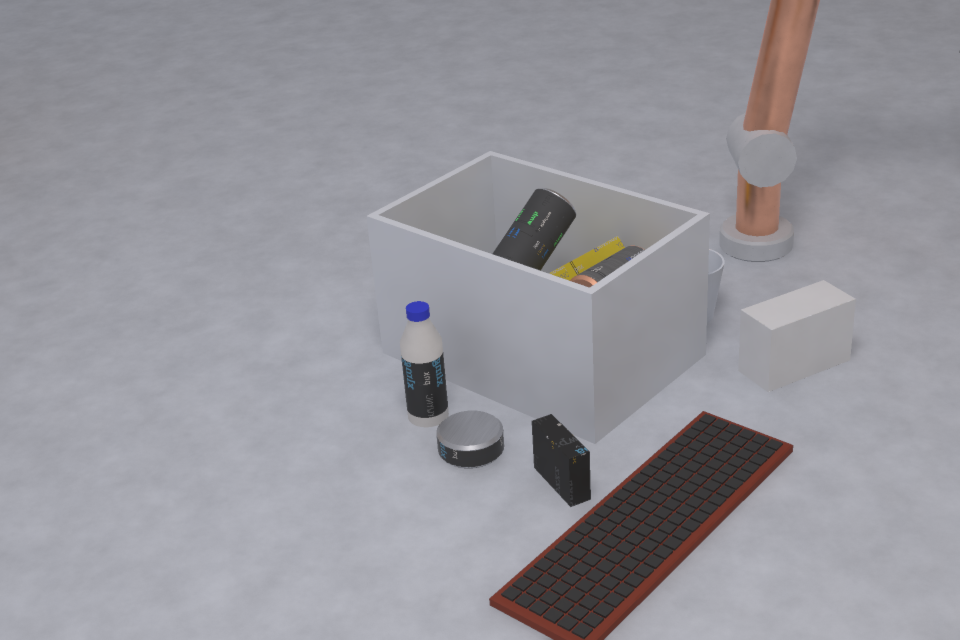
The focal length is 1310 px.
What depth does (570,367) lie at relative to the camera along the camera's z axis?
1.645 m

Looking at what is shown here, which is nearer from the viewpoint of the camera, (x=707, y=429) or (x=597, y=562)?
(x=597, y=562)

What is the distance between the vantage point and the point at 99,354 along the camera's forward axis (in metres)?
1.946

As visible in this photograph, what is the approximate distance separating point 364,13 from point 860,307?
1.777 meters

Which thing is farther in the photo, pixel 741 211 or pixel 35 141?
pixel 35 141

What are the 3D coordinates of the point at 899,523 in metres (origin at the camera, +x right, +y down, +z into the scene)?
(0.481, 0.233, 1.508)

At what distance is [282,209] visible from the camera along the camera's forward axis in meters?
2.337

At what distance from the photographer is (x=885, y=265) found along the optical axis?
6.646ft

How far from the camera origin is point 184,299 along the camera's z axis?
6.806 feet

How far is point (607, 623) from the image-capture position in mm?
1380

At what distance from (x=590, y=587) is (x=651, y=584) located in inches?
2.63

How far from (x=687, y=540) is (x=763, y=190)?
2.384ft

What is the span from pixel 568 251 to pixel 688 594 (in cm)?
63.6

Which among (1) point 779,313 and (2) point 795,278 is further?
(2) point 795,278

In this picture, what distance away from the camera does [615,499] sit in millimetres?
1551

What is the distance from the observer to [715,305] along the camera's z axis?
6.280 feet

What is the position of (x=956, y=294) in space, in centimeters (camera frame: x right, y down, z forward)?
(70.2, -3.8, 193.8)

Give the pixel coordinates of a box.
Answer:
[561, 460]
